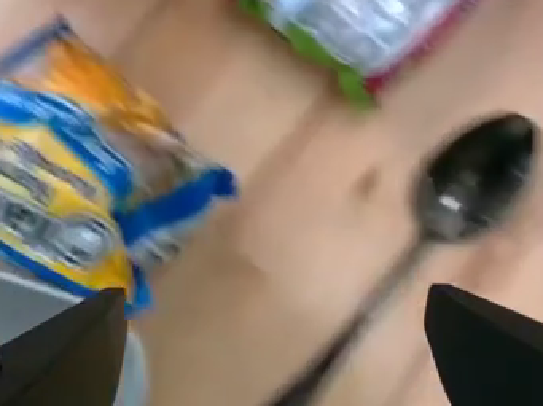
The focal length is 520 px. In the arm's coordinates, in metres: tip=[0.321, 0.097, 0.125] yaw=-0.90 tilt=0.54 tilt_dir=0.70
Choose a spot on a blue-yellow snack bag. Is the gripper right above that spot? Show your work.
Blue-yellow snack bag: pixel (43, 156)
Where the gripper would land: (257, 311)
Offset right in the image ~ -0.084 m
Offset up in the image ~ 0.058 m
Image right, in the arm's axes = (cos(yaw), sin(yaw)) = (cos(-0.90), sin(-0.90)) = (0.622, -0.783)
Image up, in the arm's axes = (-sin(yaw), cos(yaw)) = (0.783, 0.622)
Move = offset right * image right + offset up * image up = -0.084 * (0.622, -0.783) + 0.058 * (0.783, 0.622) = (-0.007, 0.102) m
Goal = tip + move = (0.321, 0.097) + (-0.007, 0.102) = (0.314, 0.199) m
Distance to move = sqrt((-0.007)**2 + 0.102**2) = 0.102 m
Lined up (within 0.02 m)? 0.102 >= 0.02, so no
